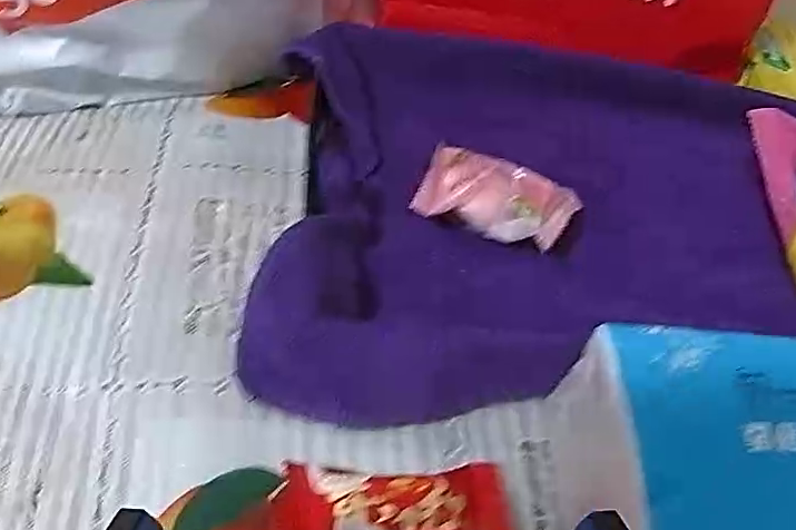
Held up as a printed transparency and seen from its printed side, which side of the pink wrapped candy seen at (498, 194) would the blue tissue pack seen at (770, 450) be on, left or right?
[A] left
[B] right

B

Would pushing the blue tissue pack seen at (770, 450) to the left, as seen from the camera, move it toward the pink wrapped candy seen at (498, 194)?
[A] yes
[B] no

A

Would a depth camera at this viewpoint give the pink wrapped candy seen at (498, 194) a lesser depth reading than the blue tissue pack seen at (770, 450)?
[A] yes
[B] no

B

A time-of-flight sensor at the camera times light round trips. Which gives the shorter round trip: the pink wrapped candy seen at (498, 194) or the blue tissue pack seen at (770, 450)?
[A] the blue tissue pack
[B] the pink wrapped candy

A

